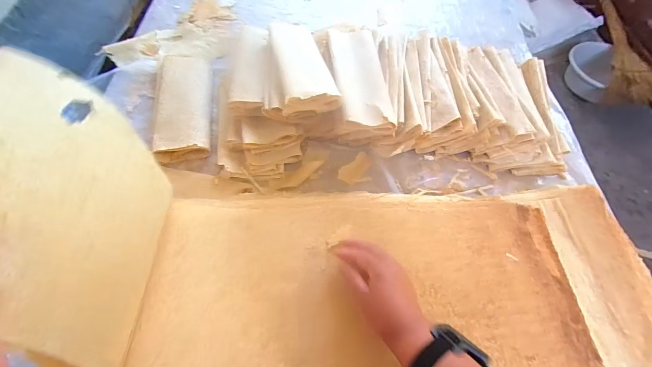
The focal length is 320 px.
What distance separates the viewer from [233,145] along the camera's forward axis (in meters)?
0.60

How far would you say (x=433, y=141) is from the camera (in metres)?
0.63

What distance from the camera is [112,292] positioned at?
1.093ft

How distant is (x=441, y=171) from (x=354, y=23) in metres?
0.52

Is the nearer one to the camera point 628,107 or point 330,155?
point 330,155

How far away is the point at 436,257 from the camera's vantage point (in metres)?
0.50

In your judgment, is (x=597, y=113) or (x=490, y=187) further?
(x=597, y=113)

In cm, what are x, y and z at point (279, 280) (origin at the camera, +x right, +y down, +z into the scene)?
(-7.0, 14.6, 48.6)

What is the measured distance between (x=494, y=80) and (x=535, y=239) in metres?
0.35

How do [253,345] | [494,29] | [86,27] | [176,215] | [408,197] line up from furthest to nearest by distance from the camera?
[86,27], [494,29], [408,197], [176,215], [253,345]

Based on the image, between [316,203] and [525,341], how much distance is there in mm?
360

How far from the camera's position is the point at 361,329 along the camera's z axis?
0.45 m

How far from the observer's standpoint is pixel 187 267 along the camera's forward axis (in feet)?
1.52

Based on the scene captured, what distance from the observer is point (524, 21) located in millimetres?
1536

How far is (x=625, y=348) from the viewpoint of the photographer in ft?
1.47

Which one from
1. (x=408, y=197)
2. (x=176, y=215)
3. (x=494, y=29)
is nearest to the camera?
(x=176, y=215)

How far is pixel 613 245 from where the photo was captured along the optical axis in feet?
1.66

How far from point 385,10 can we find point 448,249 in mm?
730

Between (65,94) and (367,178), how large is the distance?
0.45 meters

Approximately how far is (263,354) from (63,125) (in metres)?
0.35

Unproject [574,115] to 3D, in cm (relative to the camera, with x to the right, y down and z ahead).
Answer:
(106.9, -29.3, 139.6)

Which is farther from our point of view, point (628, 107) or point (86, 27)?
point (628, 107)

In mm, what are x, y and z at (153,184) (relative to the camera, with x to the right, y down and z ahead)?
(-233, 2, 437)
